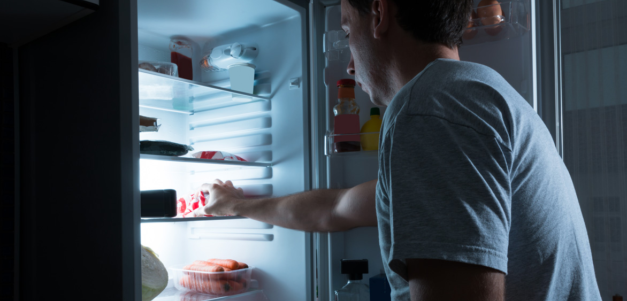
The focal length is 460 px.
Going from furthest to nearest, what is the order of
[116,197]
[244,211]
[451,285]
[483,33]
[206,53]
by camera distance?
[206,53] → [244,211] → [483,33] → [116,197] → [451,285]

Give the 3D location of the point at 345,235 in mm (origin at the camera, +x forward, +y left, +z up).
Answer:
(1664, -115, -306)

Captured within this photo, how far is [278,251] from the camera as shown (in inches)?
69.5

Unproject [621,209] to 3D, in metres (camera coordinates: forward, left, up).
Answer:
(1.28, -0.86, -0.17)

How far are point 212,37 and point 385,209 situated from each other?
4.82ft

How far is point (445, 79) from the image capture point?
553 mm

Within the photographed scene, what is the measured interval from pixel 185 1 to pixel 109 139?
0.63 m

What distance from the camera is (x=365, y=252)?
1.62 m

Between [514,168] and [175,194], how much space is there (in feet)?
3.50

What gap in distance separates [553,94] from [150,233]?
1.53 m

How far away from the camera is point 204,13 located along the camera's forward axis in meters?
1.66

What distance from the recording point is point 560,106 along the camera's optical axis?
4.13ft

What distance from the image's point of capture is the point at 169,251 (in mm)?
1939

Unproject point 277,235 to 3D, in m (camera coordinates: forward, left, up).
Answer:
(1.77, 0.14, -0.33)

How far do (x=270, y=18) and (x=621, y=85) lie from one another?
117 centimetres

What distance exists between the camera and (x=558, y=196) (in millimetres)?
620

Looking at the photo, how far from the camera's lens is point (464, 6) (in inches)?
33.0

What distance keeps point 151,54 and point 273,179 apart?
692 millimetres

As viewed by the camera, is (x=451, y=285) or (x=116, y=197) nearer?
(x=451, y=285)

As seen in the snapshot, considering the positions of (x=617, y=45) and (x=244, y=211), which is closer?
(x=617, y=45)

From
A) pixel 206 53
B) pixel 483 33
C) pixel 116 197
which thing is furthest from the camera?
pixel 206 53

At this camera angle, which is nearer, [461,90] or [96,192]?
[461,90]

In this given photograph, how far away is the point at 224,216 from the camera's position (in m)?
1.60
